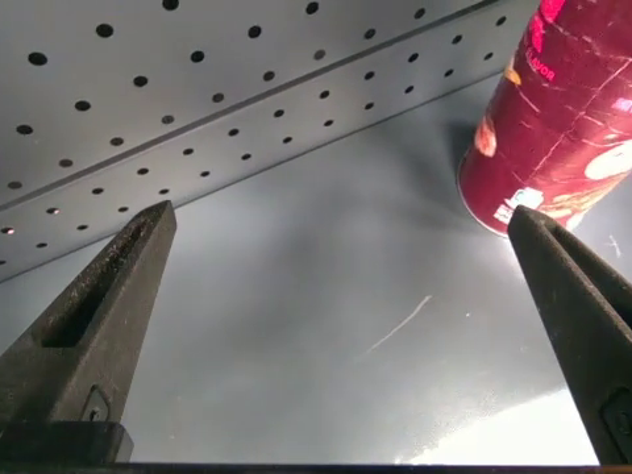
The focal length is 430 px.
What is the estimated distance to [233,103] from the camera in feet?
0.62

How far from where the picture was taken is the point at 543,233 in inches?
4.30

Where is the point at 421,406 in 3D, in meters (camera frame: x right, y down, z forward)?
(0.046, 0.073, 0.191)

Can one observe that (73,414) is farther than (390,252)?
No

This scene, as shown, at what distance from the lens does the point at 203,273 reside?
0.725 ft

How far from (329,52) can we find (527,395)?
0.17 metres

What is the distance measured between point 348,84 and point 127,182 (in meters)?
0.11

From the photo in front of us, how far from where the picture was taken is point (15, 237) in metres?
0.20

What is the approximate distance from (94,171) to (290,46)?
0.326ft

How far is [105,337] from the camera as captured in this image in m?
0.08

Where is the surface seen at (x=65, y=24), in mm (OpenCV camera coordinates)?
(-76, -64, 132)

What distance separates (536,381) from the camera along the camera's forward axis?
0.625 ft

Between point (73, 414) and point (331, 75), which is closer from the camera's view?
point (73, 414)

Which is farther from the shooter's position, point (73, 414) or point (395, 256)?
point (395, 256)

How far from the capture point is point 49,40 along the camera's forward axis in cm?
13.4

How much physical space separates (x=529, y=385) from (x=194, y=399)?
14.9cm

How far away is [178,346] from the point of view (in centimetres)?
20.9

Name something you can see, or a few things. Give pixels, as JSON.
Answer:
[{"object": "back can", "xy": [583, 119]}]
